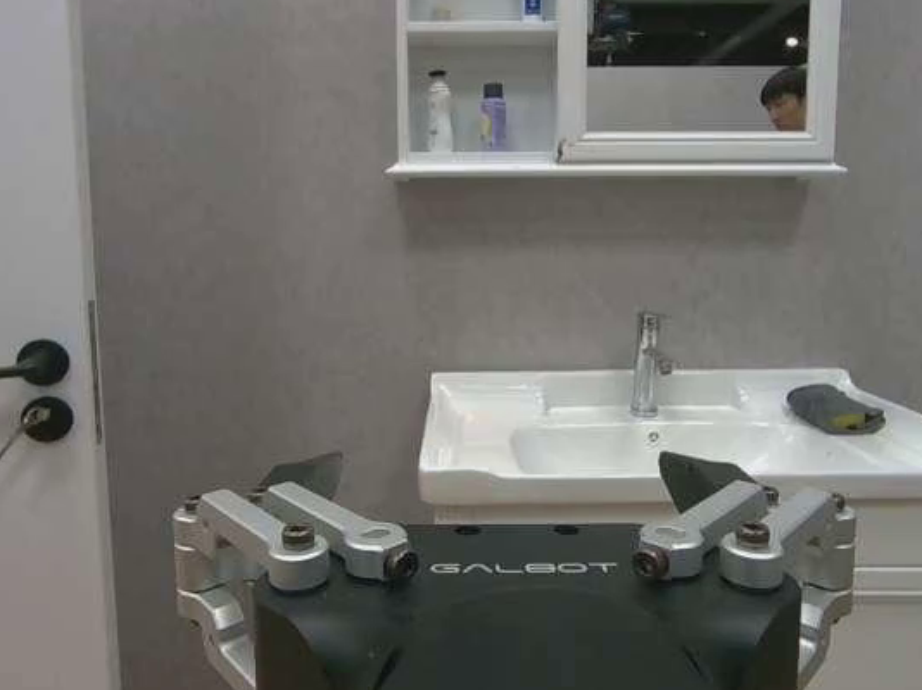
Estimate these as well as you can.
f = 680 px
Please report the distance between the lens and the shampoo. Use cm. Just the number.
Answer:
119.1
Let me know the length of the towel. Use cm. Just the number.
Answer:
15.4
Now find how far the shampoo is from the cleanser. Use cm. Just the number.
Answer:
10.3
